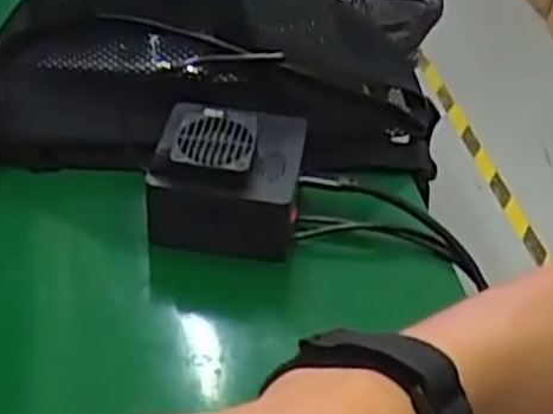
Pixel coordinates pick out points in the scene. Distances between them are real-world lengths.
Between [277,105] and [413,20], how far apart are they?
720 millimetres

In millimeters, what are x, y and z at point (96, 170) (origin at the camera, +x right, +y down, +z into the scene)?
(-109, -22, 497)

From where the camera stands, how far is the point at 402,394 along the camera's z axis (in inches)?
9.38

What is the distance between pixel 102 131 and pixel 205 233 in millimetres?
101

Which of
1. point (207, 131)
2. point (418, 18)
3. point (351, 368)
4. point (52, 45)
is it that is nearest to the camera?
point (351, 368)

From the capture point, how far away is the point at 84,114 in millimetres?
485

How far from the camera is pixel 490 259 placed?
1.68 m

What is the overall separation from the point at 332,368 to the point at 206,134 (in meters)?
0.20

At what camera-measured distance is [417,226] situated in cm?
45.2

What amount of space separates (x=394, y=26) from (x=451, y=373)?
92.3 cm

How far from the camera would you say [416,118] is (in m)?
0.52

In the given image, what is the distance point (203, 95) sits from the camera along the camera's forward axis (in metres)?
0.47

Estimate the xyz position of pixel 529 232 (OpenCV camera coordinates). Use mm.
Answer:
(501, 50, 1662)

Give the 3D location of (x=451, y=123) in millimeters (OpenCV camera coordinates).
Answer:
(382, -182, 1825)

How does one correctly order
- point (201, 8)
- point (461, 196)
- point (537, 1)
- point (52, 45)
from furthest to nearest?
point (537, 1)
point (461, 196)
point (201, 8)
point (52, 45)

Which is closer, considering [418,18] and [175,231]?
[175,231]

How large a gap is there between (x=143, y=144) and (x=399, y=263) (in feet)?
0.54

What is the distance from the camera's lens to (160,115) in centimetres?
48.4

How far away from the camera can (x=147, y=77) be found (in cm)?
47.6

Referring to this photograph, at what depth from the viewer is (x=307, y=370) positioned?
25.4 cm

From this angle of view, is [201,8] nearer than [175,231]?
No

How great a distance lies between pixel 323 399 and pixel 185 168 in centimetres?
20.5

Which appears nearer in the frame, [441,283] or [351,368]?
[351,368]
